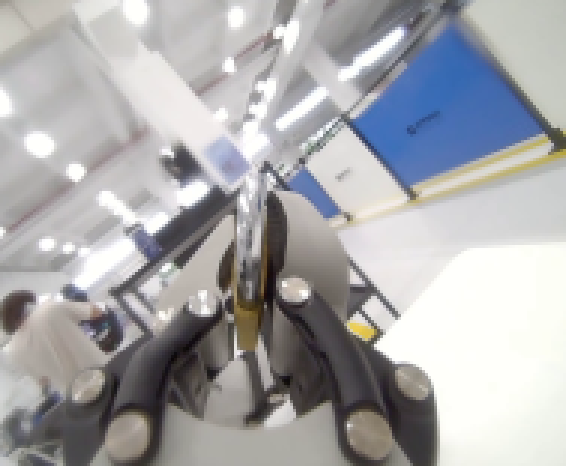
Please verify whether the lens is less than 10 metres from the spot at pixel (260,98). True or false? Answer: true
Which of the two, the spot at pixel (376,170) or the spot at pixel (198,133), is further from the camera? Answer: spot at pixel (376,170)
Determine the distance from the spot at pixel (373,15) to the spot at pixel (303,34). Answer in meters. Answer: 2.08
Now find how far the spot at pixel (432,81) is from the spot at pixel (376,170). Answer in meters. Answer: 1.37
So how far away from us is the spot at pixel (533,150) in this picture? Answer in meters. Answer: 2.19
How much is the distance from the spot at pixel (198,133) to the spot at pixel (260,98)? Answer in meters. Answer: 4.08
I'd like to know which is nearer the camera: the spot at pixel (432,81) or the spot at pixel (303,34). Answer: spot at pixel (432,81)
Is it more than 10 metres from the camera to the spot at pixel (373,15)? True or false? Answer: false
